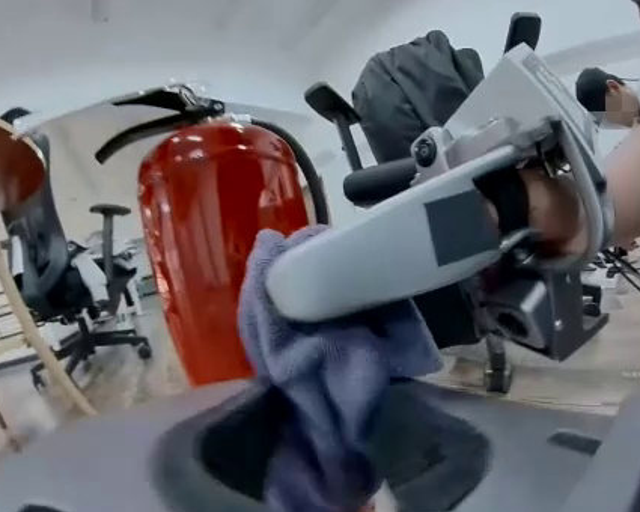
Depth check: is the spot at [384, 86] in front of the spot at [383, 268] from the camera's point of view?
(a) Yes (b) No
b

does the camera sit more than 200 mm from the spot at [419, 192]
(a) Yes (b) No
b

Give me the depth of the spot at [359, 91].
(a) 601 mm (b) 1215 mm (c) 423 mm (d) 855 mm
d

